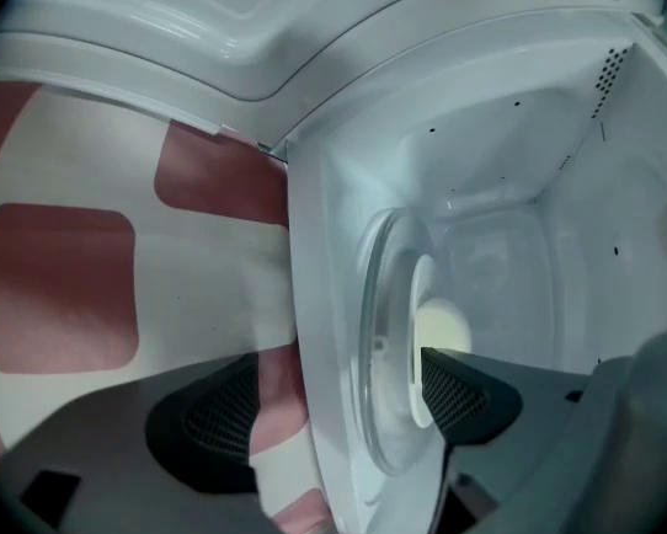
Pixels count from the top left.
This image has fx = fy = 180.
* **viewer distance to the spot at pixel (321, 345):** 8.4 cm
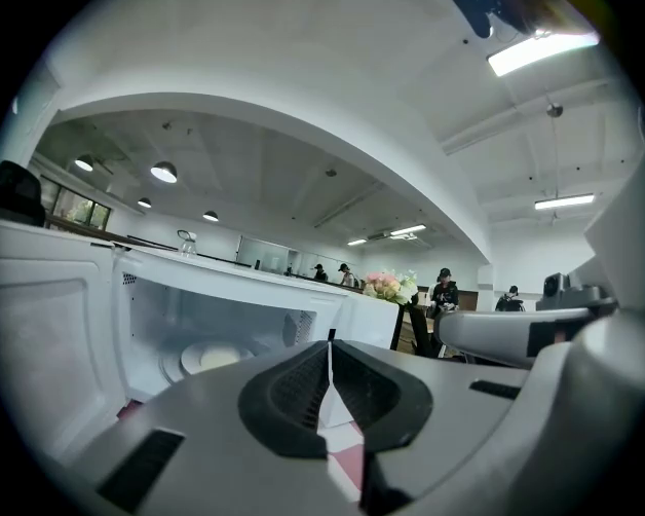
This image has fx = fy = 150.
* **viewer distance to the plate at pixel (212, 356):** 22.7 cm
